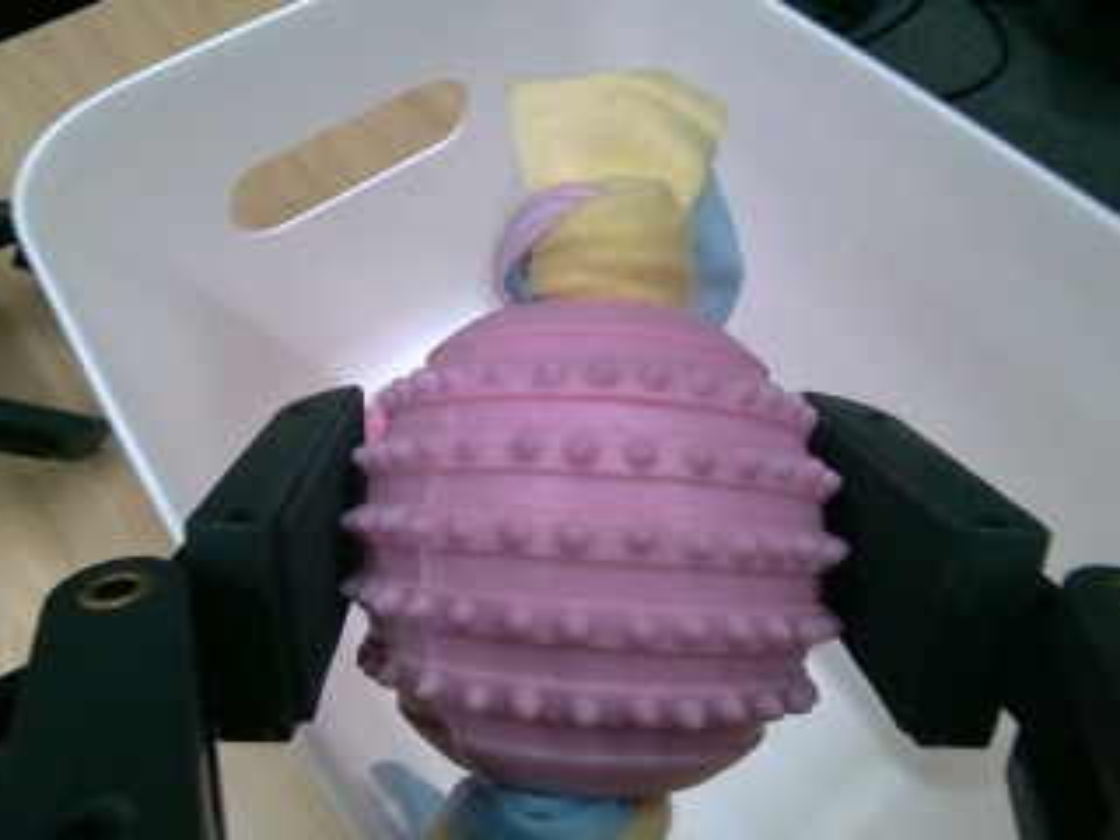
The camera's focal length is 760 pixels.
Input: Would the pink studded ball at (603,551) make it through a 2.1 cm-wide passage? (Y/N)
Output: N
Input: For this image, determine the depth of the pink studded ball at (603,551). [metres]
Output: about 0.066 m
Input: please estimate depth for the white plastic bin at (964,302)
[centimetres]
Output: about 19.0 cm
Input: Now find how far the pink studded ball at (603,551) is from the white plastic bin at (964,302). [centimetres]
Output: about 16.8 cm
